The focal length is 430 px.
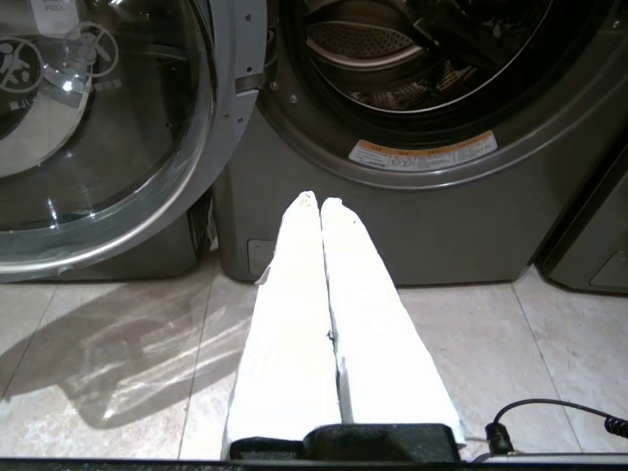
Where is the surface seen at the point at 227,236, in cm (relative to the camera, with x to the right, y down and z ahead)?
(-16.9, 0.2, 81.8)

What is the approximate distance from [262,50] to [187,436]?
604 mm

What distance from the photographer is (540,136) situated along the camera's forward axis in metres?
0.700

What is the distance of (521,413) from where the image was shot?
0.769 m

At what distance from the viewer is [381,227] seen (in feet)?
2.618

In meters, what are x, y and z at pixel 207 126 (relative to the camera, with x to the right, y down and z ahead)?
(-0.133, -0.135, 0.520)

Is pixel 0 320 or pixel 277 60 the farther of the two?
pixel 0 320

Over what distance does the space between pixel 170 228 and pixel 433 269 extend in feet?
1.760

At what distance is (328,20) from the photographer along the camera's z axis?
1.038 m

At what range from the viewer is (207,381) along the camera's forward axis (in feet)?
2.494

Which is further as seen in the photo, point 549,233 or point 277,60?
point 549,233

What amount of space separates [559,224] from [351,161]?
498 mm

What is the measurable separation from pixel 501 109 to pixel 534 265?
1.563 ft

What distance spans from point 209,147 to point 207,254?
47.0cm

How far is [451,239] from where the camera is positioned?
837 mm

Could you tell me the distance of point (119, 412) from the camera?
704 millimetres

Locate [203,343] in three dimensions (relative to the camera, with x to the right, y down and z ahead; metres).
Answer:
(-0.216, 0.210, 0.813)

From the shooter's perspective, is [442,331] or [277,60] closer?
[277,60]

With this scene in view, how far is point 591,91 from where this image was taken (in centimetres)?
65.8

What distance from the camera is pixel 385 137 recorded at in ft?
2.314

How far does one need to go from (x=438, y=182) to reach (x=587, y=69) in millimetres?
255
